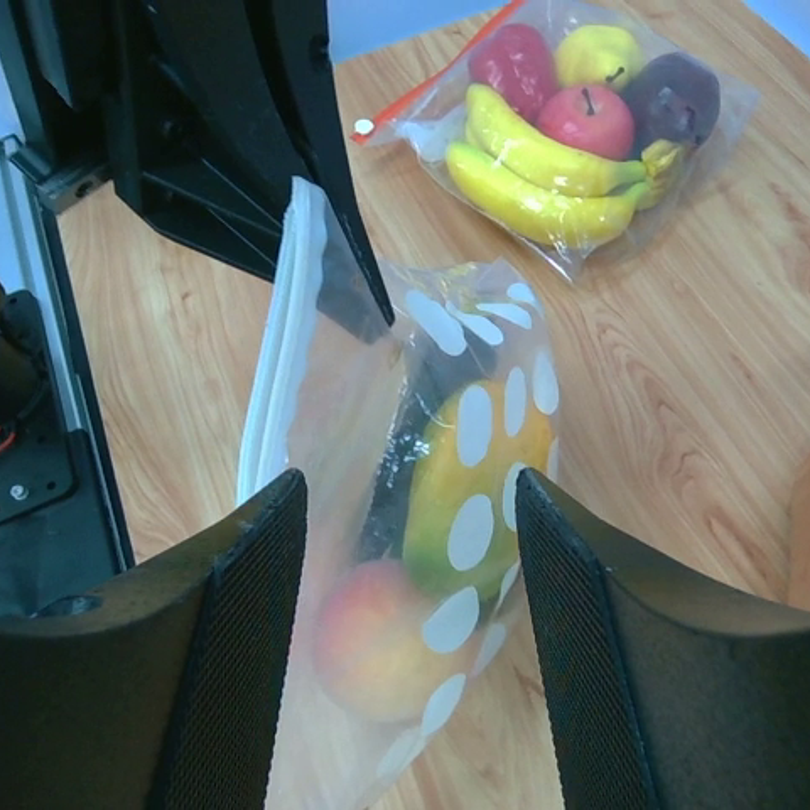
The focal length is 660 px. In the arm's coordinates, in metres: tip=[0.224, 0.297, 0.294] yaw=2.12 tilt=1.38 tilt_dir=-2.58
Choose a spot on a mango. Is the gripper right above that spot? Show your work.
Mango: at (488, 431)
Where the gripper would land: (443, 663)
Offset right in the picture ≈ 0.022 m
Offset up in the picture ≈ 0.058 m
Picture right, in the arm's axes = (cos(yaw), sin(yaw)) = (cos(2.12), sin(2.12)) = (-0.522, 0.853)
Picture up, in the arm's axes = (-sin(yaw), cos(yaw)) = (-0.853, -0.522)
Move = offset right × picture right + offset up × picture up = 0.022 × (-0.522, 0.853) + 0.058 × (-0.853, -0.522) = (-0.061, -0.012) m
Target = tip + move = (0.224, 0.297) + (-0.061, -0.012) = (0.163, 0.285) m
Distance to move = √((-0.061)² + (-0.012)²) = 0.062 m
Lined up (within 0.02 m)? 0.062 ≥ 0.02, so no
